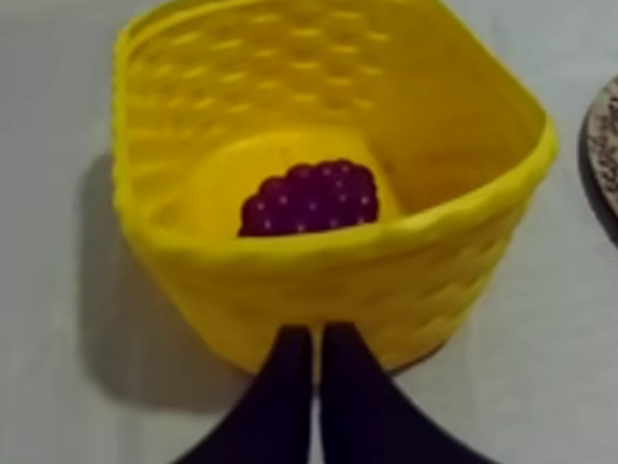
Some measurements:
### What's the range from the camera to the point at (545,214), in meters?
~0.40 meters

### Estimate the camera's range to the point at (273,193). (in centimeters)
~35 centimeters

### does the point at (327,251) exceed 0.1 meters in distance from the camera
yes

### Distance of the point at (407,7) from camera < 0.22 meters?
no

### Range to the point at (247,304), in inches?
~10 inches

